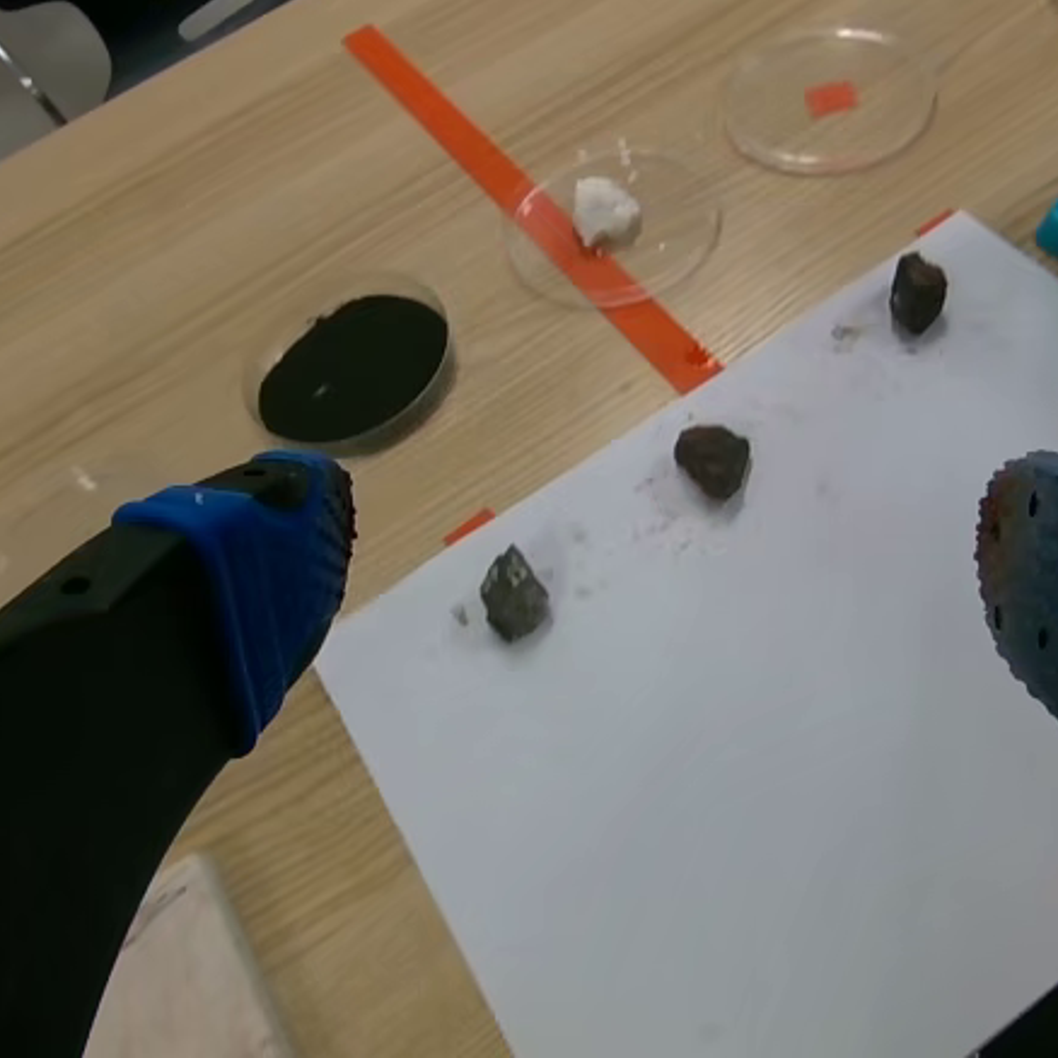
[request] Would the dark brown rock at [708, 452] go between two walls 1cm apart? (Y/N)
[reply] N
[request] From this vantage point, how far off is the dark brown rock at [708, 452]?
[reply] 12.6in.
